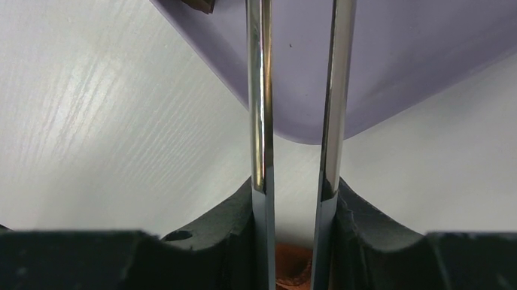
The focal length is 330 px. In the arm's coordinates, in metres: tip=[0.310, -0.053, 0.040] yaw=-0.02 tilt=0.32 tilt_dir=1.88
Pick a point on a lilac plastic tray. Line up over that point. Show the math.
Lilac plastic tray: at (453, 10)
Spot straight below the gripper: (299, 146)
Error right in the picture ≈ 0.062 m
Error up in the picture ≈ 0.066 m
Picture right, in the arm's axes = (cos(yaw), sin(yaw)) = (cos(-0.02), sin(-0.02)) = (1.000, -0.020)
Picture up, in the arm's axes = (-sin(yaw), cos(yaw)) = (0.020, 1.000)
Move = error right × picture right + error up × picture up = 0.062 × (1.000, -0.020) + 0.066 × (0.020, 1.000) = (0.063, 0.065) m
Goal = tip + move = (0.310, -0.053) + (0.063, 0.065) = (0.373, 0.012) m
Length of the move = √(0.063² + 0.065²) = 0.091 m
Lined up already (within 0.02 m)? 0.091 ≥ 0.02, so no
